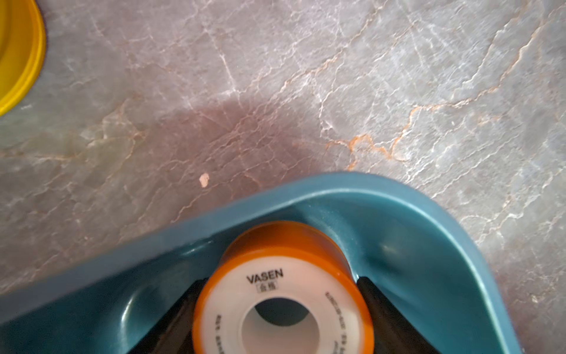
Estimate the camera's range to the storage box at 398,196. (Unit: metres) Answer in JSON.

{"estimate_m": 0.058}

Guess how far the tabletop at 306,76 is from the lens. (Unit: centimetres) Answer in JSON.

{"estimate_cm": 12.5}

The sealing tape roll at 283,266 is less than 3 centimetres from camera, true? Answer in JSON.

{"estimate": false}

